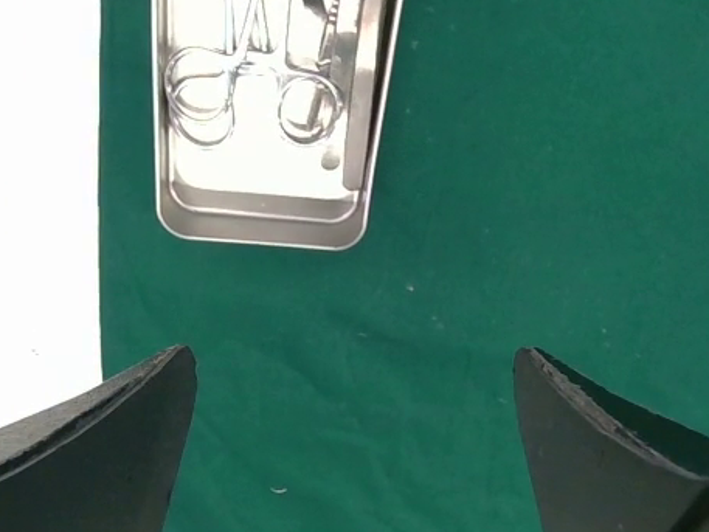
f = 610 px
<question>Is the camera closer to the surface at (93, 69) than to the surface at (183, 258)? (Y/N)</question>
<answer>Y.</answer>
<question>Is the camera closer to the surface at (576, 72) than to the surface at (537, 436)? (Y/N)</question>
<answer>N.</answer>
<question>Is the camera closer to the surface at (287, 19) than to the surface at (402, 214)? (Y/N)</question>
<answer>Y.</answer>
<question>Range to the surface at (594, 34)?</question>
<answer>0.27 m.</answer>
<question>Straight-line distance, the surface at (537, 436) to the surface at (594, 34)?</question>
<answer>0.21 m.</answer>
